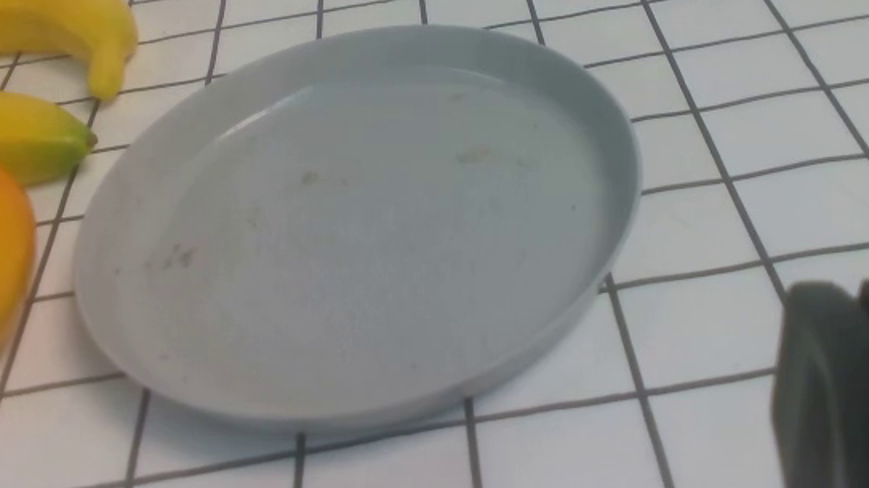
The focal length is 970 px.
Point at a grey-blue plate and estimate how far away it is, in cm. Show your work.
Location: (360, 221)
Opposite edges: (104, 353), (619, 107)
Span in the image = sqrt((619 - 104)**2 + (353 - 107)**2) = 571 px
Real span ~ 18.8 cm
Depth = focal length * real span / span in the image = 970 * 18.8 / 571 = 31.9 cm
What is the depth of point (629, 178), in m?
0.32
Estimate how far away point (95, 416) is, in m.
0.29
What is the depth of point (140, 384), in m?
0.30
